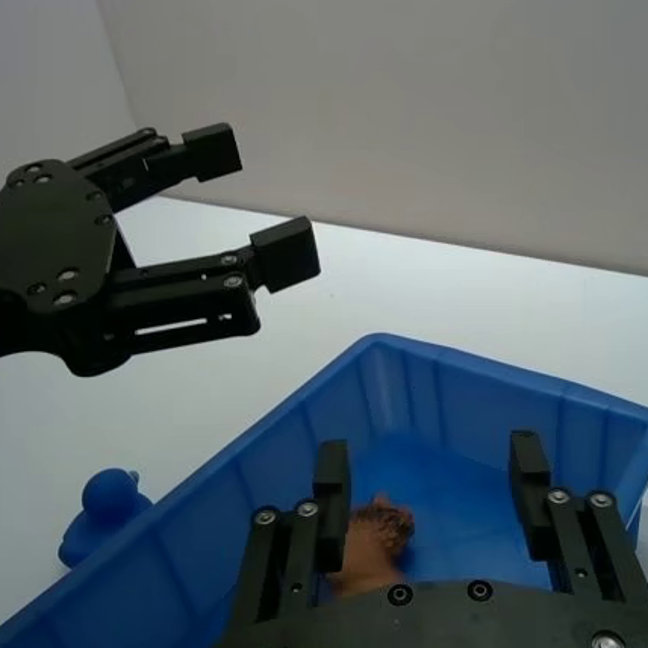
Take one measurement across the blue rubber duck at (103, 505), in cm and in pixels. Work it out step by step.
Real span ≈ 4.9 cm
Edge pixels: (62, 539), (137, 478)
Span in the image = √((137 - 62)² + (539 - 478)²) = 97 px
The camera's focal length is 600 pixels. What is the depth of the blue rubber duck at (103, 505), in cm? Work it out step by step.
Distance from the camera = focal length · real span / span in the image = 600 · 4.9 / 97 = 30.3 cm
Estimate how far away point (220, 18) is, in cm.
64.8
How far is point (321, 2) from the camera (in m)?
0.57
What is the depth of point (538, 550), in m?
0.14
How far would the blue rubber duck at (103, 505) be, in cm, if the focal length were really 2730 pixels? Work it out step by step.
Distance from the camera = focal length · real span / span in the image = 2730 · 4.9 / 97 = 137.9 cm
